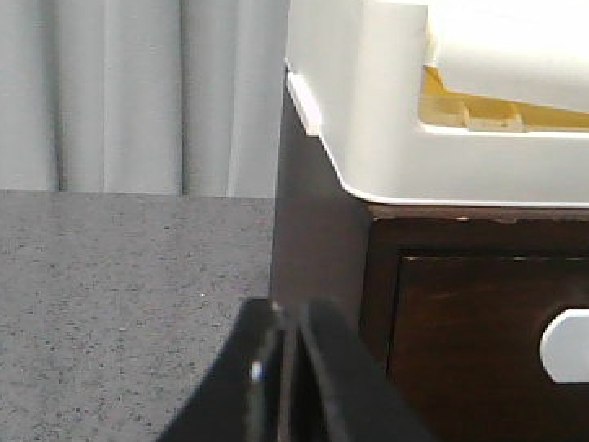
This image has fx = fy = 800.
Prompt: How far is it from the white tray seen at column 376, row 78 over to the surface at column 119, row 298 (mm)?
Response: 408 millimeters

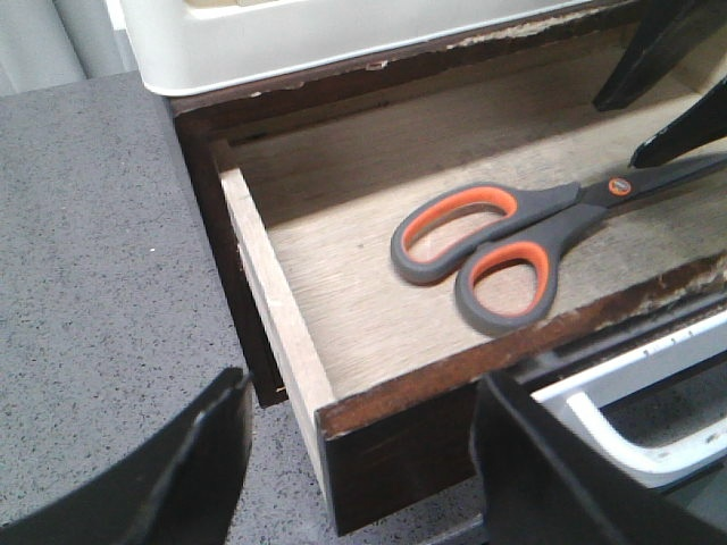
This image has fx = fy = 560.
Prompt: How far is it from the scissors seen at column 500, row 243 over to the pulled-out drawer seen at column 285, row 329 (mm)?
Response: 129 millimeters

